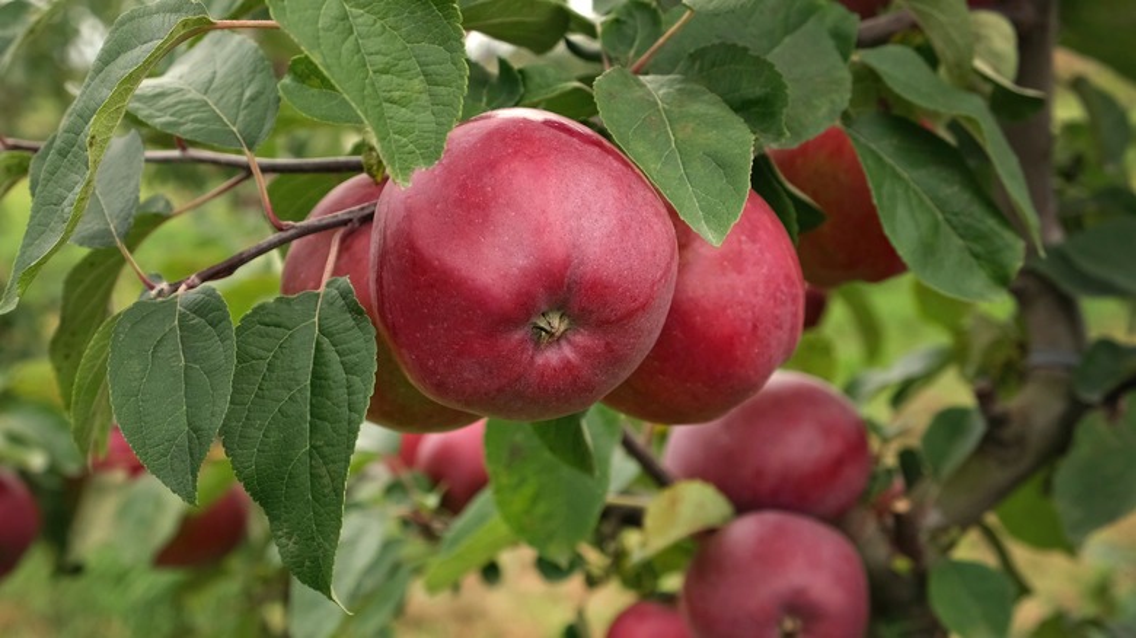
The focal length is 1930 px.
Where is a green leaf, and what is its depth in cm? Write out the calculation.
Position in the image: (300, 417)
Edges: (294, 574), (309, 292)
Size in the image = √((309 − 294)² + (574 − 292)²) = 282 px
Real size ≈ 7.4 cm
Depth = focal length × real size / size in the image = 1930 × 7.4 / 282 = 50.6 cm
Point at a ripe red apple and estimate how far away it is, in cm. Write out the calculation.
Position in the image: (525, 268)
Edges: (449, 402), (597, 134)
Size in the image = √((597 − 449)² + (402 − 134)²) = 306 px
Real size ≈ 7.9 cm
Depth = focal length × real size / size in the image = 1930 × 7.9 / 306 = 49.8 cm
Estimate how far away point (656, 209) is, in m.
0.514
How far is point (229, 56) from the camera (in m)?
0.599
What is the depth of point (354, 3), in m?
0.470
